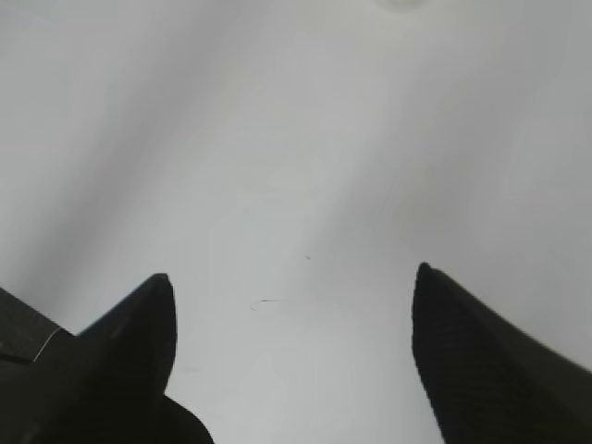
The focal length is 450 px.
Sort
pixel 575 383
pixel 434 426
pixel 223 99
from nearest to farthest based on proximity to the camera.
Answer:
pixel 575 383 < pixel 434 426 < pixel 223 99

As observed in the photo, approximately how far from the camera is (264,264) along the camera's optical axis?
35.0cm

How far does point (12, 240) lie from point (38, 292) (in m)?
0.049

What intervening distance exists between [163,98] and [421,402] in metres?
0.310

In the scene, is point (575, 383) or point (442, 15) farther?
point (442, 15)

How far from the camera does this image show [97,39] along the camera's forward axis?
39.8 centimetres

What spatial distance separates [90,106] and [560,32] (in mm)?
392

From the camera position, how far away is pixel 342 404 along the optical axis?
1.070 feet

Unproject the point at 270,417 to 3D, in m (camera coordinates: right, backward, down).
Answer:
(-0.020, -0.327, 0.152)

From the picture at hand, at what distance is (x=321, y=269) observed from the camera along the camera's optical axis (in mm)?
346

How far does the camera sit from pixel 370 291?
1.118ft

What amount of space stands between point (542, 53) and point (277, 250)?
0.265 m

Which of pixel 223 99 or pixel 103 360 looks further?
pixel 223 99

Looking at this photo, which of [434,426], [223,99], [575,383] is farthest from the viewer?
[223,99]

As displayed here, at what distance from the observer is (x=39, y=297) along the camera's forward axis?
35.6 centimetres

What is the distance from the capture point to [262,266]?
35.0 centimetres

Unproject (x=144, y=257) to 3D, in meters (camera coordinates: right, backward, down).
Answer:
(-0.120, -0.357, 0.041)

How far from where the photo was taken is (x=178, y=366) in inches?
13.32

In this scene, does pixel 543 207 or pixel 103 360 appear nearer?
pixel 103 360

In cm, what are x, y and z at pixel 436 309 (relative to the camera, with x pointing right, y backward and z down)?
(3.2, -10.7, 2.4)

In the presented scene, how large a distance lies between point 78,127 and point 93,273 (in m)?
0.124

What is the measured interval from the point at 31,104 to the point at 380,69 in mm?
296

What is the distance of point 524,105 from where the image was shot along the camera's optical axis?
361 millimetres
